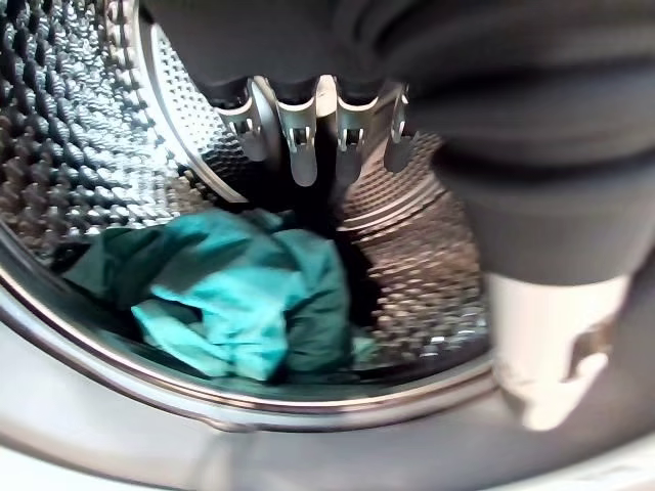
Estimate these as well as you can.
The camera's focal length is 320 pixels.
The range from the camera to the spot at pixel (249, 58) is 7.9 cm.
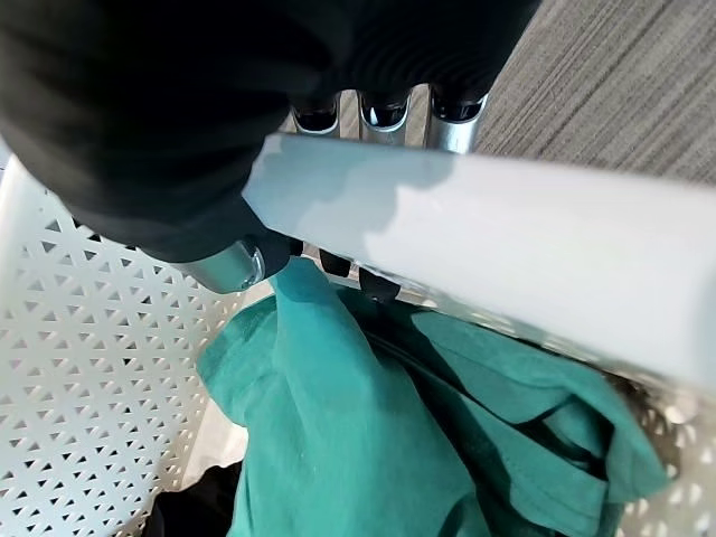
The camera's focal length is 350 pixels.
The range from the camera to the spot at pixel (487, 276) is 6.3 cm.
